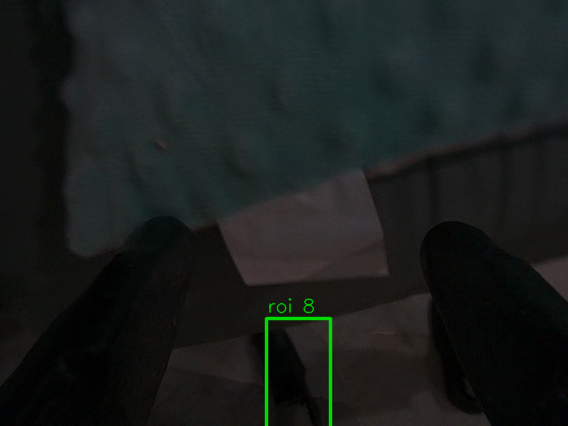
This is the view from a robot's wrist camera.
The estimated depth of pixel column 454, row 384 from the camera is 22.6 in.
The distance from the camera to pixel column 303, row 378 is 24.2 in.
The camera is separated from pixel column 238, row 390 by 23.6 in.
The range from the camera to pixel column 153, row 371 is 2.9 in.
